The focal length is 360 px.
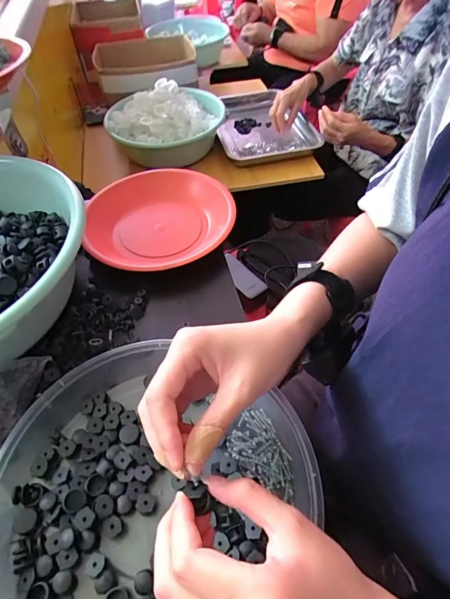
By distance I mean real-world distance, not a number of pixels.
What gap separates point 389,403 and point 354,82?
1.148 m

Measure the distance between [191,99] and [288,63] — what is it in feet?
3.144

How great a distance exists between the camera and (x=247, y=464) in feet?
0.948

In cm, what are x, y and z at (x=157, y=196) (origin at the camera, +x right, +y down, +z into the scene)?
(-9.7, -14.6, 51.9)

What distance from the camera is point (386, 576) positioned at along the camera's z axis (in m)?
0.257

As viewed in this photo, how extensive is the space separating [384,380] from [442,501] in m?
0.072

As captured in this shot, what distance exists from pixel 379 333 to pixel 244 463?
0.488 feet

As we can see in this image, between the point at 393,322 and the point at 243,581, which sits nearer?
the point at 243,581

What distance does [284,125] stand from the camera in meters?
1.022

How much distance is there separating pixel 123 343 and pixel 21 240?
14.5cm

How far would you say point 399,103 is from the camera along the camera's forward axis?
0.939 m

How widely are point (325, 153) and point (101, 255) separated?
97.2 cm

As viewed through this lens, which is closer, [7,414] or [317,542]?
[317,542]

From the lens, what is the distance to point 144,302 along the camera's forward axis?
40.4 centimetres

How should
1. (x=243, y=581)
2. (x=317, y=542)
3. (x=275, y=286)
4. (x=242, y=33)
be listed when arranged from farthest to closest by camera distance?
(x=242, y=33)
(x=275, y=286)
(x=317, y=542)
(x=243, y=581)

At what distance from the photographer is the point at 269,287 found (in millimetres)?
735

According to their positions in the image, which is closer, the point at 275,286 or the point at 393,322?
the point at 393,322

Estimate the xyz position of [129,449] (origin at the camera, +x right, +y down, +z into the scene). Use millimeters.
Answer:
(-79, 123, 299)

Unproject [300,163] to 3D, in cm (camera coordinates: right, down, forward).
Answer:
(19.7, -35.8, 95.3)

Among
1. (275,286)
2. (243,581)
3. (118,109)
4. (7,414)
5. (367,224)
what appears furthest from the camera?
(118,109)

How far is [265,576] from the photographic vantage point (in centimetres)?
17.1

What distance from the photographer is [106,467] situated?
0.282 meters

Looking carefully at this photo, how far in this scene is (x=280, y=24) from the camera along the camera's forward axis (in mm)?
1516
